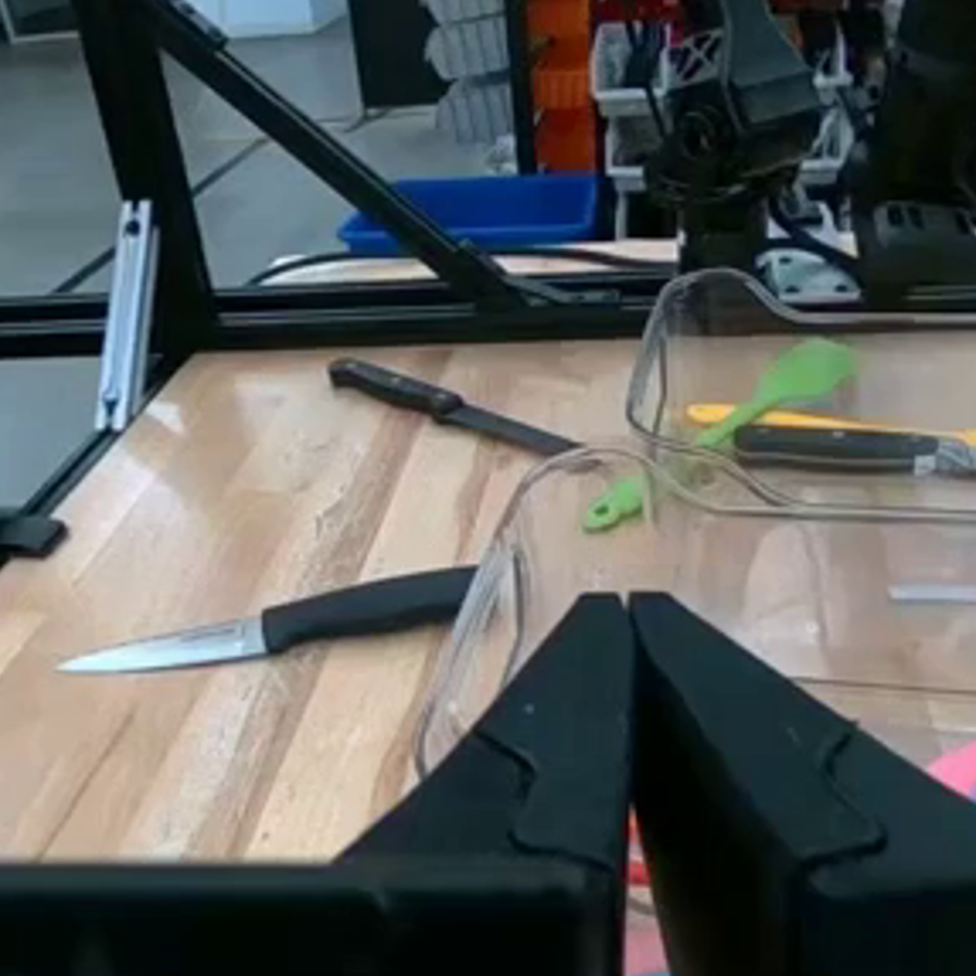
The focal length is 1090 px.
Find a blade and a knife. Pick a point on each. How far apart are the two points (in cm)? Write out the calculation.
Blade: pixel (229, 641), depth ≈ 47.3 cm
Knife: pixel (413, 600), depth ≈ 46.9 cm
Gap across the image ≈ 8.3 cm
Depth gap = 47.3 - 46.9 = 0.4 cm
Total distance = sqrt(gap across the image^2 + depth gap^2) = sqrt(8.3^2 + 0.4^2) = 8.3 cm
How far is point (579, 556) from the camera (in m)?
0.510
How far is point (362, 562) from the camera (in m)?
0.523
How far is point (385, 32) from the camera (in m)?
4.445
